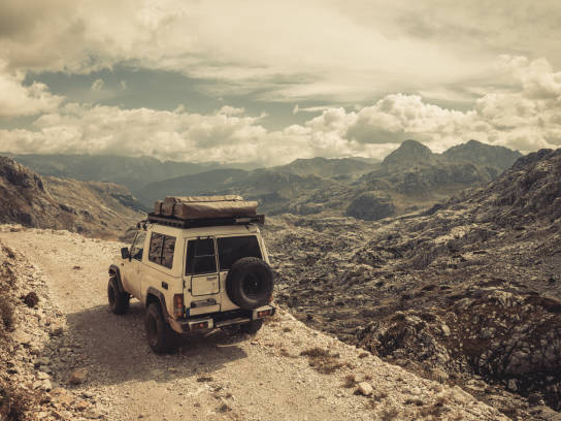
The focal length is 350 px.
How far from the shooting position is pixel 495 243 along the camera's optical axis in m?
50.6

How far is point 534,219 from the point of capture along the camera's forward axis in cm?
5940

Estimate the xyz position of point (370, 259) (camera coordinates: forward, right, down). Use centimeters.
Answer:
(6146, 1575, 860)

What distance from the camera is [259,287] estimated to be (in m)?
10.6

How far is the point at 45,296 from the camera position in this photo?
15.7 metres

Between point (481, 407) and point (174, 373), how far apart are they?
7.81 metres

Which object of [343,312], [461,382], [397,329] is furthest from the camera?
[343,312]

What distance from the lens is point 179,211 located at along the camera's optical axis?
9.97 metres

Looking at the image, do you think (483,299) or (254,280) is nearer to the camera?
(254,280)

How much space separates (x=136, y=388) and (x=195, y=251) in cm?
372

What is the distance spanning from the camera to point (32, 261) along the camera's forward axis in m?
21.8

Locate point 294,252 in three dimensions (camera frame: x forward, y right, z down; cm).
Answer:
(7830, 309, 937)

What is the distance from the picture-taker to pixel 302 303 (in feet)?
138

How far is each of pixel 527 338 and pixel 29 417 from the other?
16.9 meters

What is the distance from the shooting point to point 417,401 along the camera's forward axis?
8.47 metres

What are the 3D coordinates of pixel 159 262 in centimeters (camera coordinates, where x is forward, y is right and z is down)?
(1064, -370, 160)

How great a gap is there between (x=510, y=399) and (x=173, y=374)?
10.9 metres

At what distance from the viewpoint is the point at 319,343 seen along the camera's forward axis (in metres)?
11.9

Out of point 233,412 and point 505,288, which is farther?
point 505,288

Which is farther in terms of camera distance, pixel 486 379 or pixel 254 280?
pixel 486 379

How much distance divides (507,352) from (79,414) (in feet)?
49.8

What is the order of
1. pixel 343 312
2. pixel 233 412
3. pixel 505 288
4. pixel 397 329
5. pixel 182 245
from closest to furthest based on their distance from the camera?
pixel 233 412 → pixel 182 245 → pixel 397 329 → pixel 505 288 → pixel 343 312

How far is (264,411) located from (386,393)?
3.13 m
